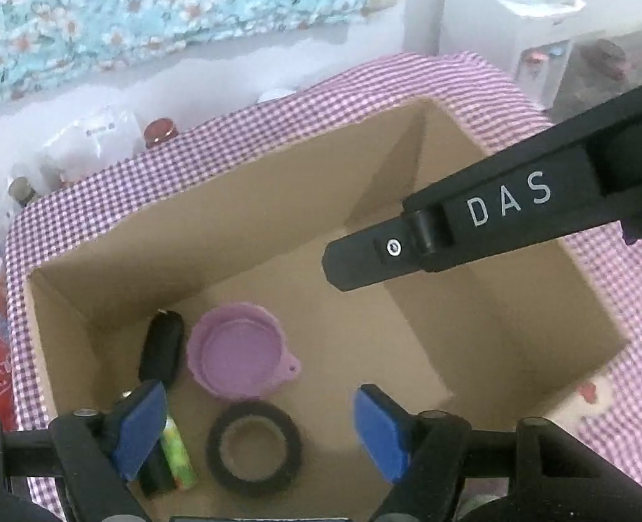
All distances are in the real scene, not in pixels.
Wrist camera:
distance from the spot at pixel x=43, y=461 to the spot at pixel x=520, y=477 is roughly 0.091m
Along the camera's viewing axis, the spot at pixel x=245, y=402 is 0.272m out.
The depth at the spot at pixel x=508, y=301 is 0.307m.
The distance from the camera to the spot at pixel x=520, y=477 is 0.071m.
